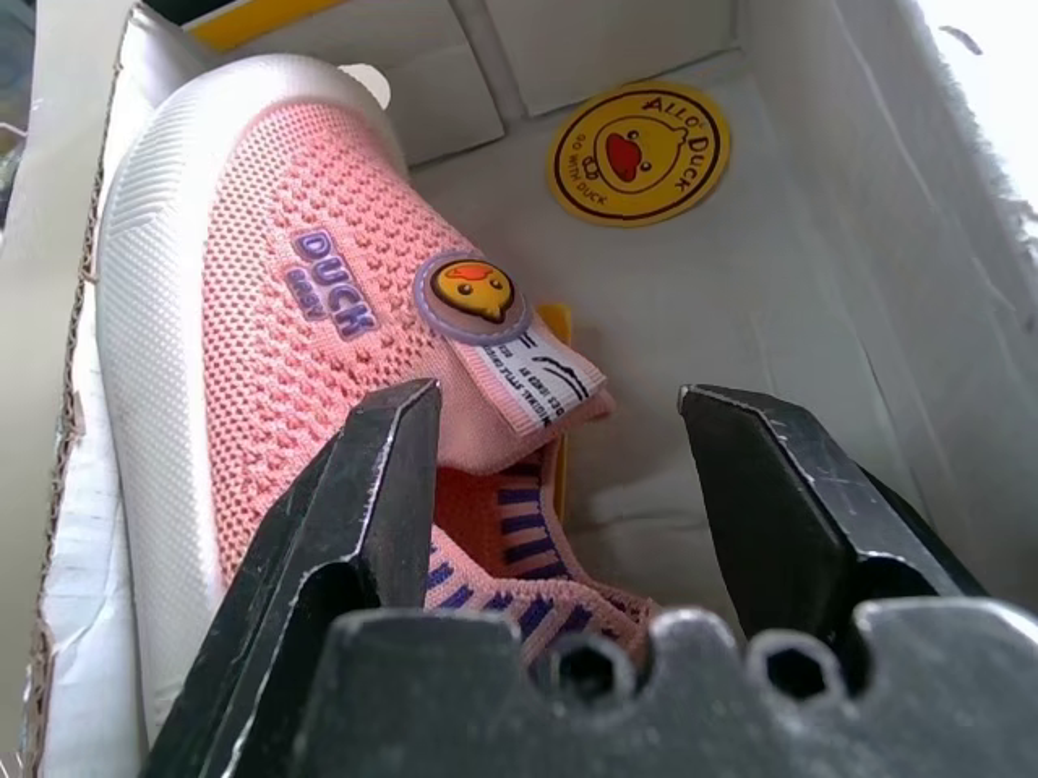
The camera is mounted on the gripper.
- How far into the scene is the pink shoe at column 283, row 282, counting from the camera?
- The camera is 115 mm from the pink shoe at column 283, row 282.
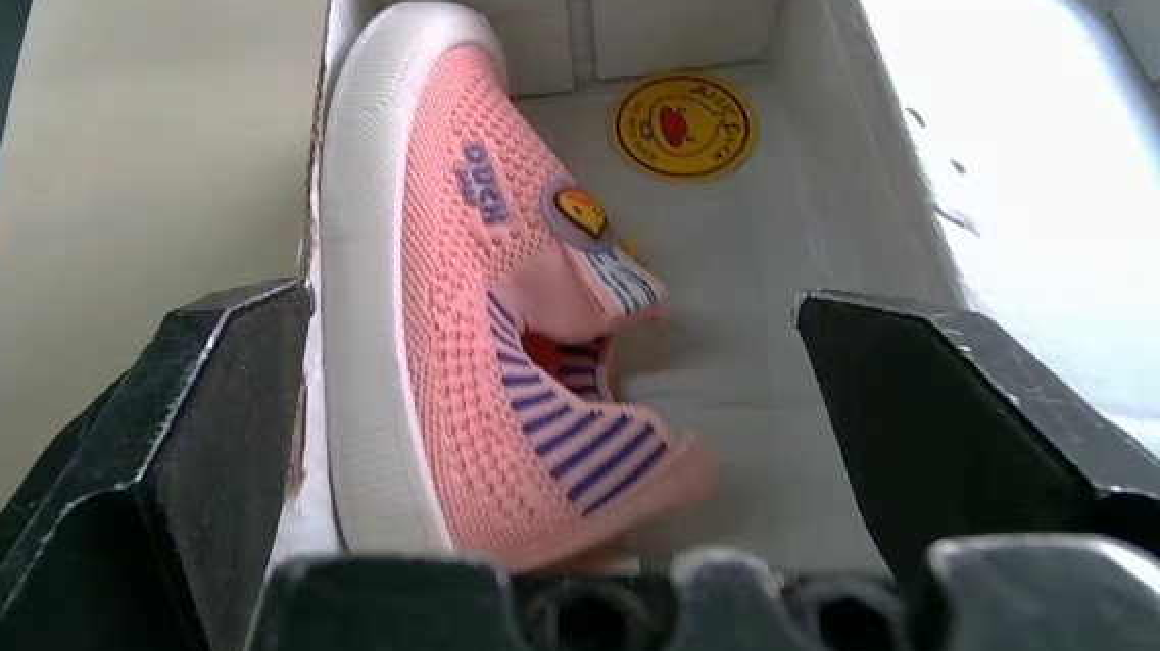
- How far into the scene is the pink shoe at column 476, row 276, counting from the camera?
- The camera is 191 mm from the pink shoe at column 476, row 276.
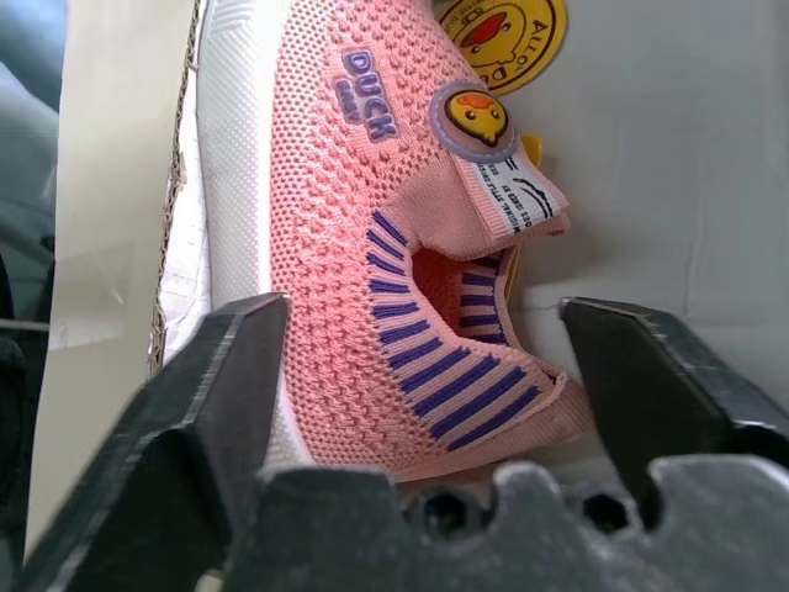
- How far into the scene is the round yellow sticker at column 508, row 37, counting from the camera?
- The camera is 153 mm from the round yellow sticker at column 508, row 37.
